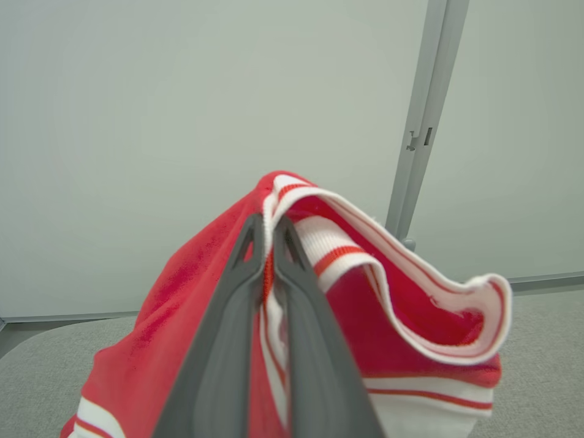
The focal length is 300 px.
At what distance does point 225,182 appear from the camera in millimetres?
535

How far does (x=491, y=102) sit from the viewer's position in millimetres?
549

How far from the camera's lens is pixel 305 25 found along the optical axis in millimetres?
419

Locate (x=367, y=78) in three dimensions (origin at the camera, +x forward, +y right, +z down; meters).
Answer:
(0.479, 0.119, -0.223)

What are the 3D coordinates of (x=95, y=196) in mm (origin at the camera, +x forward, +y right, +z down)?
(504, -355, -41)

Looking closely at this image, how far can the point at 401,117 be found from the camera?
52.9 cm

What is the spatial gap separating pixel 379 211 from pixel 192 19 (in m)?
0.472

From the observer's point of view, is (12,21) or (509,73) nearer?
(12,21)

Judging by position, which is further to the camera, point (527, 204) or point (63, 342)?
point (527, 204)

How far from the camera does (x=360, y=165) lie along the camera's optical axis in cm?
56.3

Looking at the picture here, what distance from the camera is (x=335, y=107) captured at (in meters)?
0.493

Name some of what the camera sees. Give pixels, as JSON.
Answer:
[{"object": "red jersey", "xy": [173, 317]}]

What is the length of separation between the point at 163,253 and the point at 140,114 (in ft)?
0.935

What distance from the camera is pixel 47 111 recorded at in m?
0.413

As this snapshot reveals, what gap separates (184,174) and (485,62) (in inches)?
21.15

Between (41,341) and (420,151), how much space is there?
2.159ft

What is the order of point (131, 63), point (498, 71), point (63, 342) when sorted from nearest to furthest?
1. point (63, 342)
2. point (131, 63)
3. point (498, 71)

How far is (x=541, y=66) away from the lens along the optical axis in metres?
0.527
